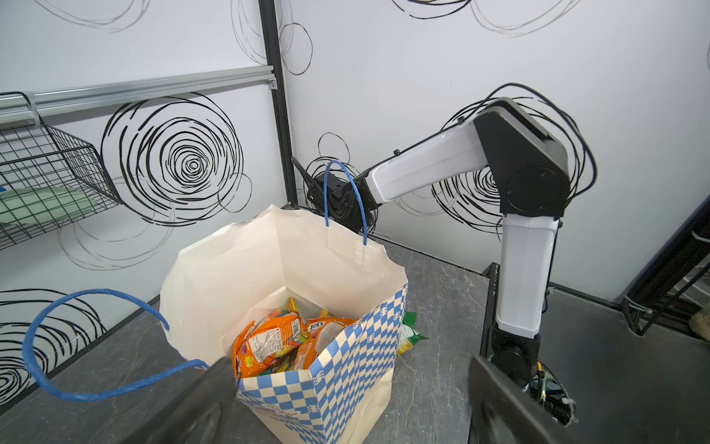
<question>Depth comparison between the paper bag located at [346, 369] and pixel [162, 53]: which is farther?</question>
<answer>pixel [162, 53]</answer>
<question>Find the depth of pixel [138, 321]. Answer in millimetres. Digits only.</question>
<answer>559</answer>
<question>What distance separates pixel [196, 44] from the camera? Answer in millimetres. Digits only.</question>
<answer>566</answer>
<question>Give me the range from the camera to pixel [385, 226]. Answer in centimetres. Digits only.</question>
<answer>84.2</answer>
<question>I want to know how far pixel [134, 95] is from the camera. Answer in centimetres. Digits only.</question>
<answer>47.8</answer>
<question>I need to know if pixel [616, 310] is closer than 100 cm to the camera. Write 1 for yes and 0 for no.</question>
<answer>1</answer>
